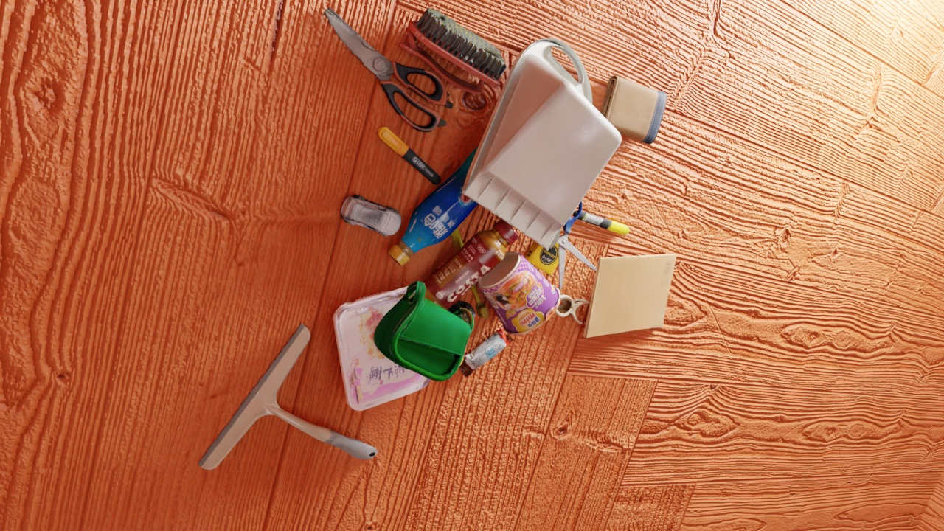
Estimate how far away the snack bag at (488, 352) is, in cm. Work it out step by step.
Edge pixels: (461, 371), (508, 333)
True size parallel to the image plane ≈ 10.0 cm
Size in pixels = √((508 − 461)² + (371 − 333)²) = 60 px
Focal length ≈ 680 px
Distance = focal length × true size ÷ size in pixels = 680 × 10.0 ÷ 60 = 113.3 cm
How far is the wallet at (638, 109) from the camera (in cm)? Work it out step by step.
Edge pixels: (604, 100), (661, 119)
True size parallel to the image plane ≈ 10.1 cm
Size in pixels = √((661 − 604)² + (119 − 100)²) = 60 px
Distance = focal length × true size ÷ size in pixels = 680 × 10.1 ÷ 60 = 114.5 cm
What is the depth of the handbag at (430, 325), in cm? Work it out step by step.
Edge pixels: (387, 312), (459, 367)
True size parallel to the image plane ≈ 13.0 cm
Size in pixels = √((459 − 387)² + (367 − 312)²) = 91 px
Distance = focal length × true size ÷ size in pixels = 680 × 13.0 ÷ 91 = 97.1 cm
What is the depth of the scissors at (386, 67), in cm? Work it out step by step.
Edge pixels: (329, 8), (445, 124)
True size parallel to the image plane ≈ 22.1 cm
Size in pixels = √((445 − 329)² + (124 − 8)²) = 164 px
Distance = focal length × true size ÷ size in pixels = 680 × 22.1 ÷ 164 = 91.6 cm
